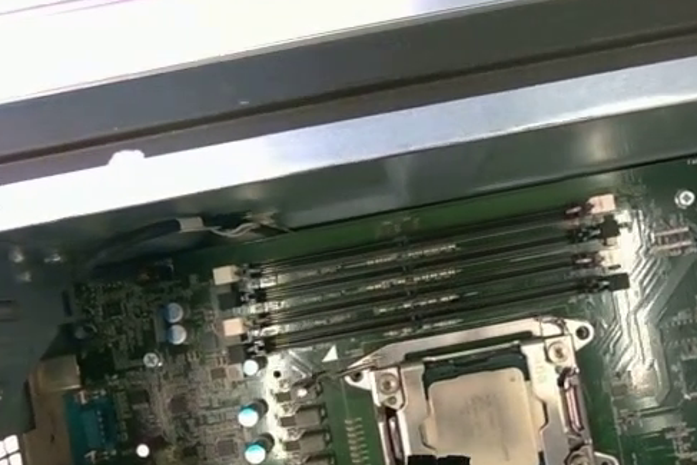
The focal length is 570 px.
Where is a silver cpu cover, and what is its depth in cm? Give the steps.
Pixel: (491, 392)
Edges: (382, 441), (582, 405)
Apparent size = sqrt((582 - 382)^2 + (441 - 405)^2) = 203 px
True size: about 8.1 cm
Depth = focal length * true size / apparent size = 570 * 8.1 / 203 = 22.7 cm
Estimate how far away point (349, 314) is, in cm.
23.2
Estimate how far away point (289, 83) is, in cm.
8.4
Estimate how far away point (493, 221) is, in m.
0.232
